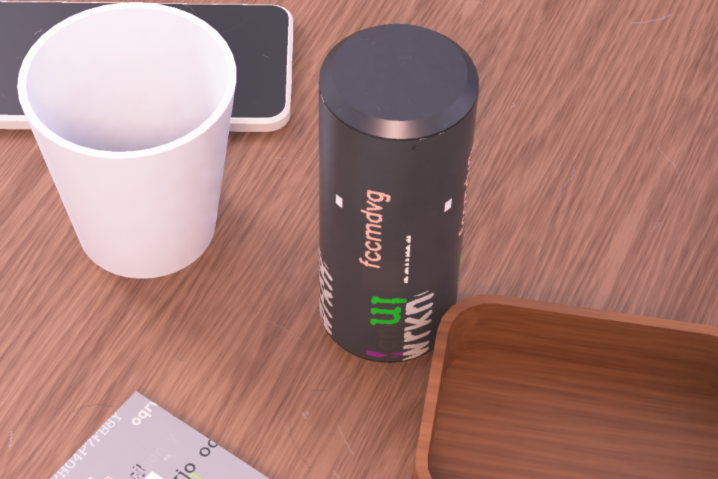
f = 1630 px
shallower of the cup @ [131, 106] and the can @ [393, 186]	can
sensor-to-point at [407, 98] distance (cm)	52.8
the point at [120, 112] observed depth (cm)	65.5
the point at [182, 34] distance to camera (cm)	62.6
